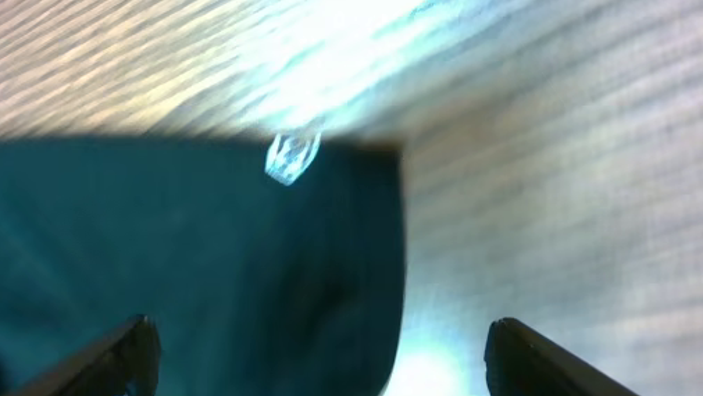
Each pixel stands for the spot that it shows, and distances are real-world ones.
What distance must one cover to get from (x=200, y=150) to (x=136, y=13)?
0.055 m

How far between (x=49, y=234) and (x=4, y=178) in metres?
0.030

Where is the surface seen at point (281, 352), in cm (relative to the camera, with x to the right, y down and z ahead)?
(-2.8, 6.2, 18.2)

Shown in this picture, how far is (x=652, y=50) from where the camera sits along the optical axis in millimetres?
138

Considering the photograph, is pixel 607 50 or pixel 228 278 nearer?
pixel 607 50

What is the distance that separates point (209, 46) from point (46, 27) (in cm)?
6.8

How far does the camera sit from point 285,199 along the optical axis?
0.543 ft

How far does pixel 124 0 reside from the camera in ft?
0.509

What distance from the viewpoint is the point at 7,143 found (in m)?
0.176

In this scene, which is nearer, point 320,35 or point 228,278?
point 320,35

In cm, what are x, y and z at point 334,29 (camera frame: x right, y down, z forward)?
(-0.6, -5.6, 14.8)

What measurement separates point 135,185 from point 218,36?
6.8cm

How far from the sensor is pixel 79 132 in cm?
17.1

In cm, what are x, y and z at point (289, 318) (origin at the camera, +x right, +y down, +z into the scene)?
(-2.4, 4.7, 17.8)

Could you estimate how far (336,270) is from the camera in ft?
0.557

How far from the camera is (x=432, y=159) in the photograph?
15.5cm

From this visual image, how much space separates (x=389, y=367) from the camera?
0.177 metres

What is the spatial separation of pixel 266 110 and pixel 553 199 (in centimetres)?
10.2

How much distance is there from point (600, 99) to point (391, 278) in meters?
0.090

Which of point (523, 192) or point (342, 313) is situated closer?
point (523, 192)

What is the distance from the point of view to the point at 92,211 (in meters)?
0.179
